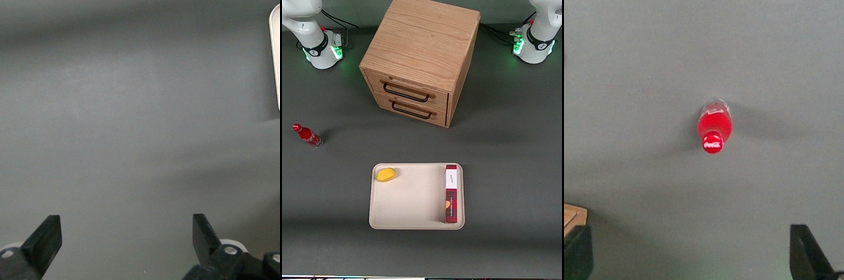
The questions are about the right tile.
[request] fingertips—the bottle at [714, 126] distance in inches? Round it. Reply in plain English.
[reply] The Euclidean distance from the gripper fingertips to the bottle at [714, 126] is 12 in.
